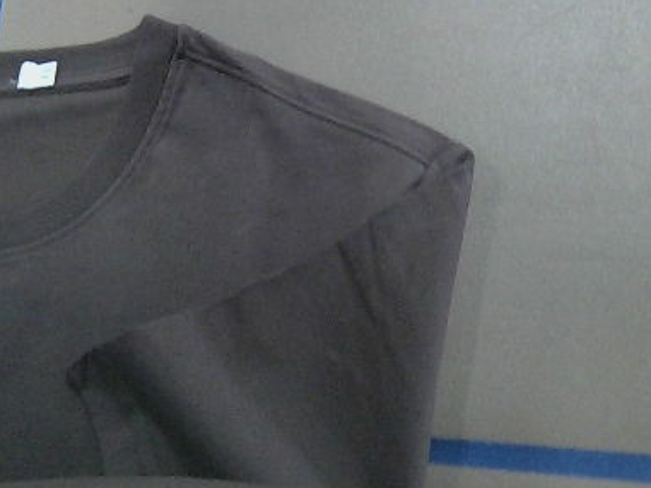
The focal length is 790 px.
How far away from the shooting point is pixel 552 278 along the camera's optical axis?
0.314 metres

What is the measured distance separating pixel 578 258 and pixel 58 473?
0.229 m

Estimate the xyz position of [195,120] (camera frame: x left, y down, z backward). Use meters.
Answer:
(0.058, -0.055, -0.349)

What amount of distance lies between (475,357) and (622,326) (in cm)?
5.6

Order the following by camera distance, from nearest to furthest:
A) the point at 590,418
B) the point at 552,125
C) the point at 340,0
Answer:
the point at 590,418 → the point at 552,125 → the point at 340,0

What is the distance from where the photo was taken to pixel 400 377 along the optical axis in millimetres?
311

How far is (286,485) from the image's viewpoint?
1.030 ft

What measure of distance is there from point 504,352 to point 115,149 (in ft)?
0.625

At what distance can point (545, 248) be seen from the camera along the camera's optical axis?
0.317 m

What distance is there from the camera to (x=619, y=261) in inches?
12.26

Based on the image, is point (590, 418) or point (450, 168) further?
point (450, 168)

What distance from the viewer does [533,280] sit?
316mm

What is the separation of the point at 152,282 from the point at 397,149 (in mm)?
119

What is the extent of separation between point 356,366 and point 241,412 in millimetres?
50

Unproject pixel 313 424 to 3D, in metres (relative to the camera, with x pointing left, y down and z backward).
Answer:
(0.005, 0.071, -0.316)

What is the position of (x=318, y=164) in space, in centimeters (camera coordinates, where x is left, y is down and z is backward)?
(0.3, -3.4, -33.3)

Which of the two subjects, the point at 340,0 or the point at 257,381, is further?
the point at 340,0

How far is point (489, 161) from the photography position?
1.073ft

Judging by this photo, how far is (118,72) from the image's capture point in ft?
1.188

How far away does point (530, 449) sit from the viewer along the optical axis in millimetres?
305

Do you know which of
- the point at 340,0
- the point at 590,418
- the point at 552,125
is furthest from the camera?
the point at 340,0

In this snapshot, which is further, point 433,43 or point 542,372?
point 433,43

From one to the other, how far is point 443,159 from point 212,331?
0.392ft
